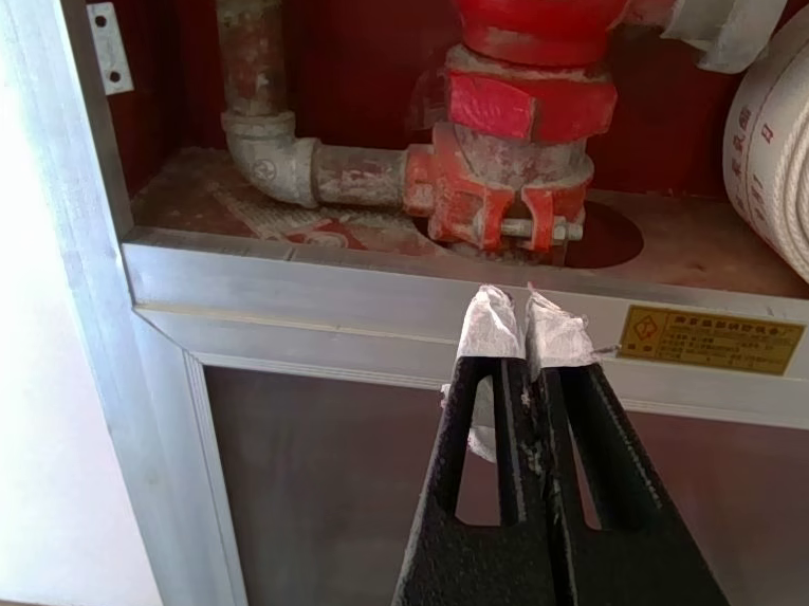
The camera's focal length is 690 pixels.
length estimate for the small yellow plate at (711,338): 8.8 cm.
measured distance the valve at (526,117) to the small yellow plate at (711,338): 14.3 cm.
